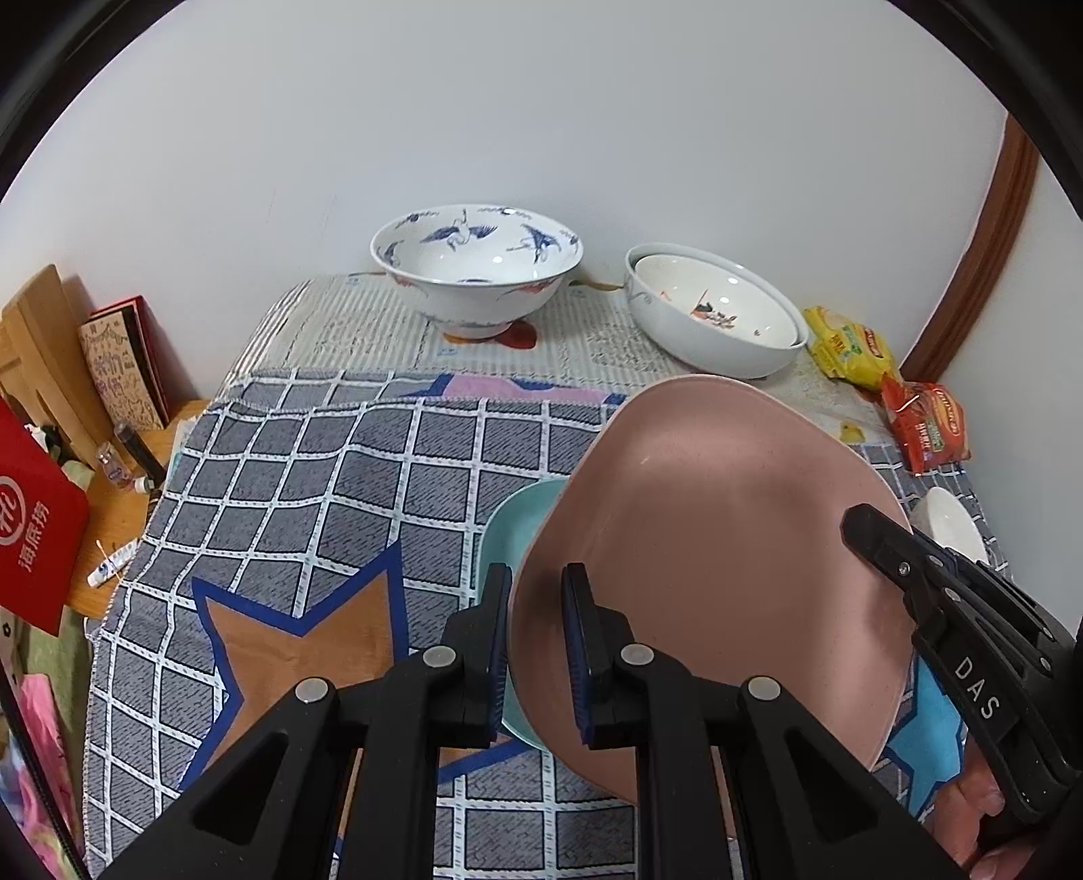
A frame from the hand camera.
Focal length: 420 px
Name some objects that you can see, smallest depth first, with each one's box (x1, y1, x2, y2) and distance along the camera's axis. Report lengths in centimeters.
teal plate: [477, 479, 567, 750]; 21.5 cm
yellow snack bag: [803, 306, 899, 391]; 37.6 cm
white ceramic bowl: [370, 204, 582, 339]; 38.5 cm
white ceramic bowl: [625, 243, 809, 379]; 41.4 cm

